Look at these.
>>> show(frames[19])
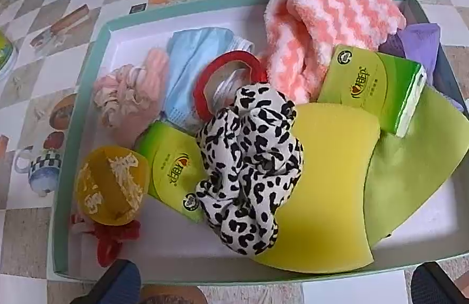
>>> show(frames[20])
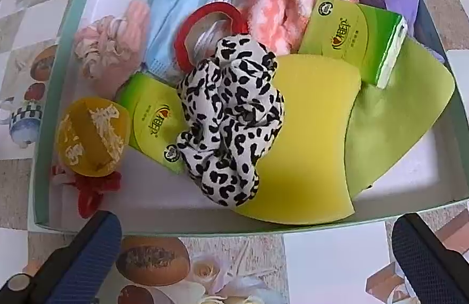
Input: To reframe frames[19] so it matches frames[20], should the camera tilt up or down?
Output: down
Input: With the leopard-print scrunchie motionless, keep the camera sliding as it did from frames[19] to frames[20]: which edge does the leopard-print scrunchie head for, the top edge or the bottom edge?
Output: the top edge
